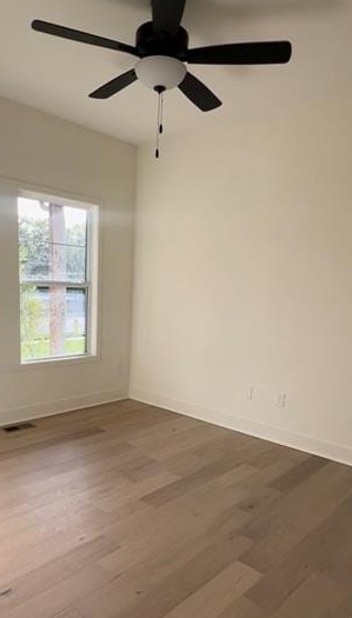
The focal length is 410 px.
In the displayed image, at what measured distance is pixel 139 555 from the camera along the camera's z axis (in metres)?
1.83

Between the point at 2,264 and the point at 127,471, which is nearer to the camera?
the point at 127,471

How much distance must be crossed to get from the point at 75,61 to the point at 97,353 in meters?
2.57

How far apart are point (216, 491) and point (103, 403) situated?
85.8 inches

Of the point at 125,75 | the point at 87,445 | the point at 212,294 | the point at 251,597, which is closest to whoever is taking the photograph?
the point at 251,597

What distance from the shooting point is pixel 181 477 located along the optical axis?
2680 mm

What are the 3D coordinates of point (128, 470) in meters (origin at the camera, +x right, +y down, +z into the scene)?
(-0.33, 1.15, 2.74)

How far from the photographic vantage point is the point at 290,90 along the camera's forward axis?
3220mm

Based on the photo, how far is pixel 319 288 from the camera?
3314mm

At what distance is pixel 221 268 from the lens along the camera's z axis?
3.91 m

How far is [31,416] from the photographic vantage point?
12.3 feet

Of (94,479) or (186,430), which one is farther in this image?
(186,430)

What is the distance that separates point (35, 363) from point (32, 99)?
87.3 inches

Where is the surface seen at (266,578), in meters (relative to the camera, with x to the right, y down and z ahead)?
(0.42, 1.23, 1.73)

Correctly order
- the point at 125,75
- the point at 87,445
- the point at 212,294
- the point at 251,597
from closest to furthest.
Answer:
the point at 251,597 < the point at 125,75 < the point at 87,445 < the point at 212,294

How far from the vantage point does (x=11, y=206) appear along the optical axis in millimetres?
3546

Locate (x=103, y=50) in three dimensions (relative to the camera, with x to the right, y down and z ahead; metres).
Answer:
(-0.46, -1.56, 2.72)

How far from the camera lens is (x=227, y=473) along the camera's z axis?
279cm

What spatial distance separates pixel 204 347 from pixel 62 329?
4.75ft

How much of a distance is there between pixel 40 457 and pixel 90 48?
2.74 metres

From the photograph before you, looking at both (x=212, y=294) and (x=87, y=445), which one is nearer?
(x=87, y=445)

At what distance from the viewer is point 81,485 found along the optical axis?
2.49 meters

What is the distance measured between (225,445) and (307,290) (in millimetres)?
1429
